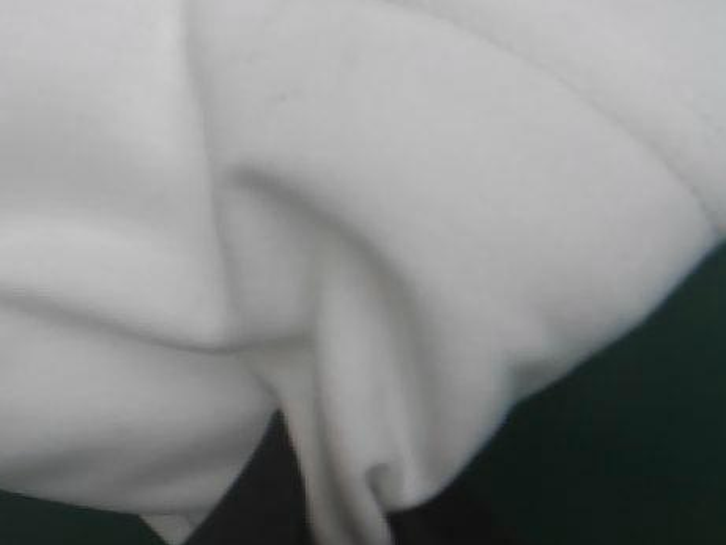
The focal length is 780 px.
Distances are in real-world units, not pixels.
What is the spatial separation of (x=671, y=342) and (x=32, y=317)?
3.84 inches

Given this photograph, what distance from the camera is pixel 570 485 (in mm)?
127

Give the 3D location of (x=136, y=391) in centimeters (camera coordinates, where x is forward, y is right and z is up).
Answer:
(11.7, -3.4, -1.8)

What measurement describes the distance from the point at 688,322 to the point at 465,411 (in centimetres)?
4.3

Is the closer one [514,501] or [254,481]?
[254,481]

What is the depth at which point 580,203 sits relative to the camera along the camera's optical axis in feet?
0.349

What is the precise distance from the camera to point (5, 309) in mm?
118

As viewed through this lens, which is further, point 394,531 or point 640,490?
point 640,490

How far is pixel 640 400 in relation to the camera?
0.123 metres

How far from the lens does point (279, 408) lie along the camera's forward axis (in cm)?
11.1

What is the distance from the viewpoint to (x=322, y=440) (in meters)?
0.098

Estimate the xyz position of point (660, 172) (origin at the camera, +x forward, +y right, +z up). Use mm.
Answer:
(107, 40, 14)

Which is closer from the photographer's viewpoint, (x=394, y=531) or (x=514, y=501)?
(x=394, y=531)

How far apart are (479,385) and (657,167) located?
39mm

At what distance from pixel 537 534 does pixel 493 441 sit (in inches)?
0.63

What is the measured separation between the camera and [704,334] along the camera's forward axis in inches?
4.73

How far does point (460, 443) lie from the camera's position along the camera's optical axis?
0.100 metres

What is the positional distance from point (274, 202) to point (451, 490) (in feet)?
0.150

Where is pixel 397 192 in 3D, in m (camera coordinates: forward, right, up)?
(0.106, 0.005, 0.011)

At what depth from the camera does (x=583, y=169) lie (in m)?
0.107
